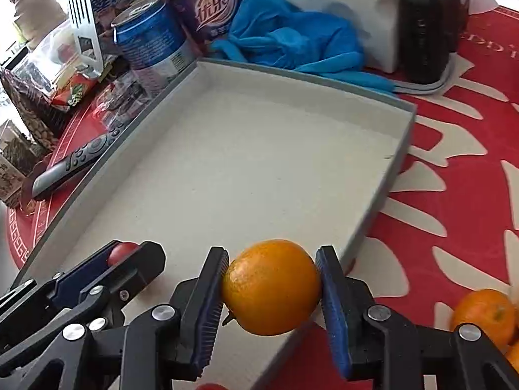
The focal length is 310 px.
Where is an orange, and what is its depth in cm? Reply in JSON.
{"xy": [273, 281], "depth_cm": 9.3}
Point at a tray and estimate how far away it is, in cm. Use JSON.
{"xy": [239, 156], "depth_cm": 23.2}
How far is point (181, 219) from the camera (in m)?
0.211
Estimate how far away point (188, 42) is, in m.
0.267
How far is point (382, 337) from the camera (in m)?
0.068
